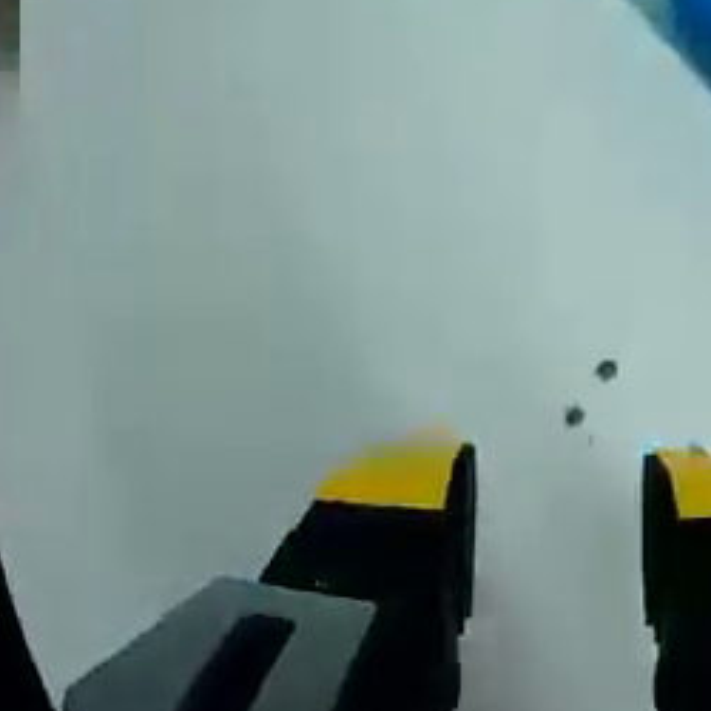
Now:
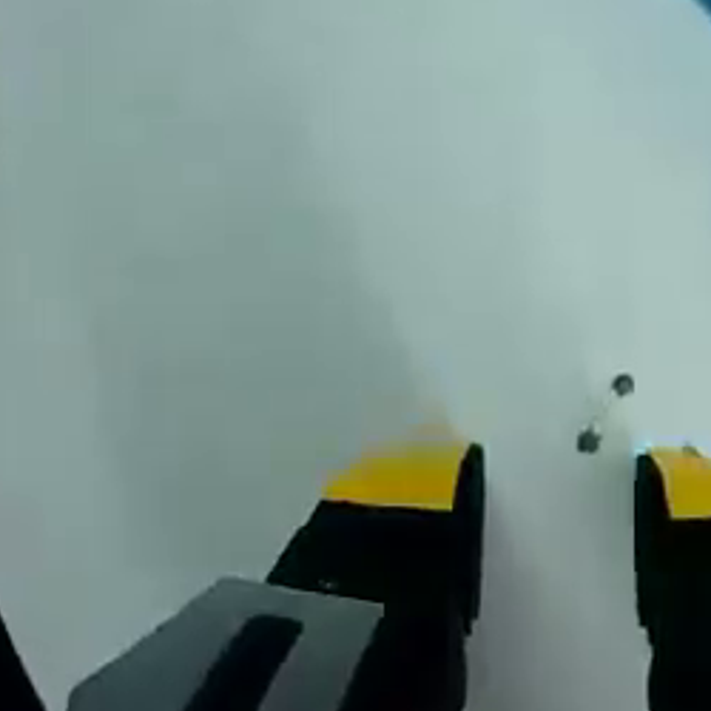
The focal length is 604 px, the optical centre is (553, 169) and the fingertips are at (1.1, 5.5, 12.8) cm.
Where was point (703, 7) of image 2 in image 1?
[688, 62]
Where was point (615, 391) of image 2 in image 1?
[598, 377]
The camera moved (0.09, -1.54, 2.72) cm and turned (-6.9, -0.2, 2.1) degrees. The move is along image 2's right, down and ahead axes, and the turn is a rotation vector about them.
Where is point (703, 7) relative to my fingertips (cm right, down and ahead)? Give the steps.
Same point in image 1: (688, 62)
Lens distortion: too large to triangulate
Depth ≈ 18.5 cm
Right of the camera ≈ 4.8 cm
Down from the camera ≈ -5.2 cm
Offset = (right, down, depth) - fingertips = (4.8, -5.2, 18.5) - (1.1, 5.5, 12.8) = (3.7, -10.7, 5.7) cm
Between the fingers? no
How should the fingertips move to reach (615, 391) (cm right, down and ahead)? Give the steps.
Same point in image 1: (598, 377)
Lens distortion: small
Without the rotation = (598, 377) rotated by (6.9, 0.2, -2.1) degrees = (605, 297)
Parallax in y = 297 - 391 = -94 px
Pixels from centre = 297 - 169 = 128 px
Depth = (focal length · move down - pixels from centre · move ahead) / parallax = (604 · (-1.54) - 128 · 2.72) / (-94) = (-930.16 - 348.16) / (-94) = -1278.32 / (-94) = 13.6 cm
Right of the camera ≈ 1.5 cm
Down from the camera ≈ 5.3 cm
Offset = (right, down, depth) - fingertips = (1.5, 5.3, 13.6) - (1.1, 5.5, 12.8) = (0.4, -0.2, 0.8) cm
Between the fingers? maybe
